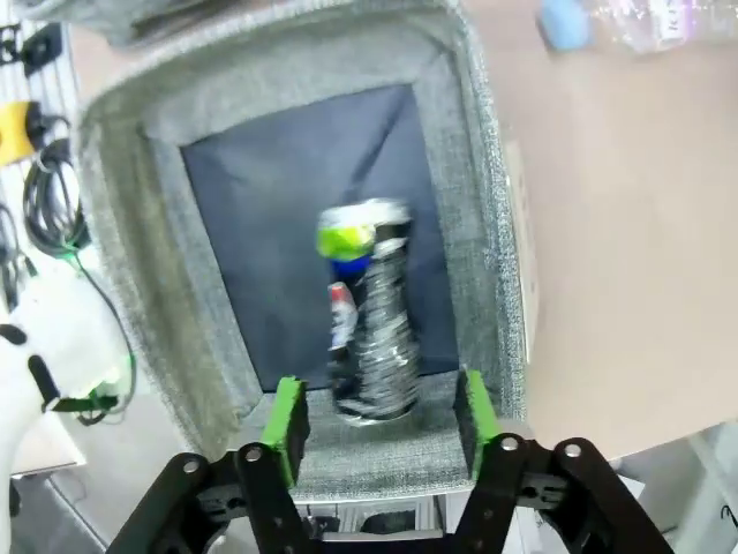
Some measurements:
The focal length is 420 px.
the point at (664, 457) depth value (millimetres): 1317
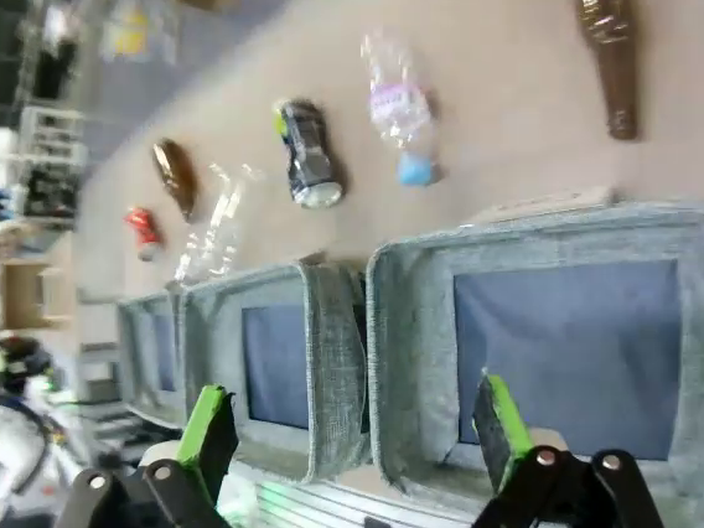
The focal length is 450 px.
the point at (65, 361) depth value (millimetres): 1899
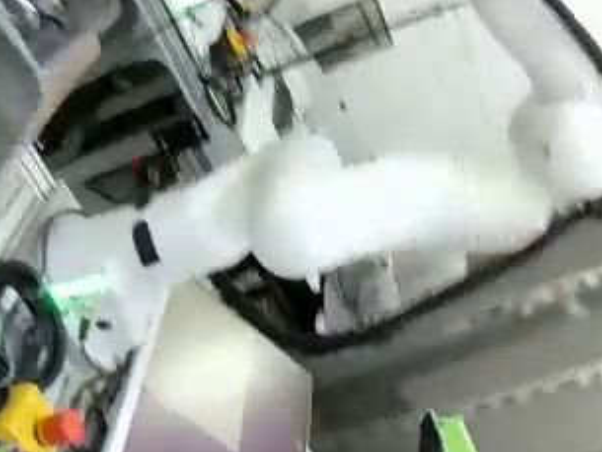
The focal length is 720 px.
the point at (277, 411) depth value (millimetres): 1166
